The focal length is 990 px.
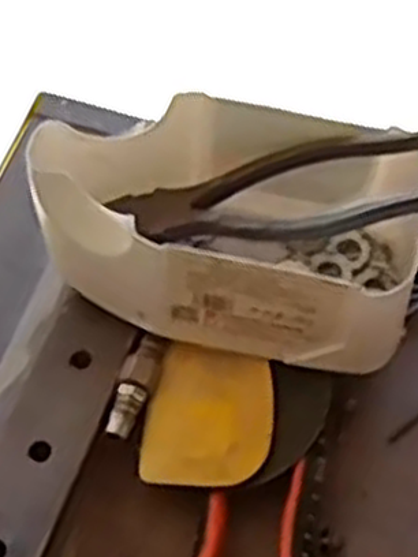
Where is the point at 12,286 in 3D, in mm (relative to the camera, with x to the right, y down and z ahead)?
(-111, 5, 572)

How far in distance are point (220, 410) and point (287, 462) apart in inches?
1.59

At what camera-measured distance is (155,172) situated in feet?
1.597

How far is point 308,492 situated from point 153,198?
160mm

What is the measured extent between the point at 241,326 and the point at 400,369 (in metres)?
0.100

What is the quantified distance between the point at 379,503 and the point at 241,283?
133 millimetres

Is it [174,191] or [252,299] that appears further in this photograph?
[174,191]

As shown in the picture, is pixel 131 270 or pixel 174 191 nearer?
pixel 131 270

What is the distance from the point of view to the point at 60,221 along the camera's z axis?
45.2cm

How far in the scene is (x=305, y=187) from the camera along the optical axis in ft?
1.650

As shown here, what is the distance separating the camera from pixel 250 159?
0.476 meters

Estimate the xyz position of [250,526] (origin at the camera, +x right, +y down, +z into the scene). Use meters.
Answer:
(0.020, 0.118, 0.467)

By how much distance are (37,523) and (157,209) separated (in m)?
0.159

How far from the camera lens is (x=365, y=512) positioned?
18.40 inches

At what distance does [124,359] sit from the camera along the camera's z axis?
488 mm

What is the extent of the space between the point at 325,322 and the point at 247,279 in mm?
42

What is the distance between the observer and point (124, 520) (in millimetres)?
476

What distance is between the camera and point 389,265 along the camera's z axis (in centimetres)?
50.7

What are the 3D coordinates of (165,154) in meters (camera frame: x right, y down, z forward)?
(-0.020, -0.058, 0.481)

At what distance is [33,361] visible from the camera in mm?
492
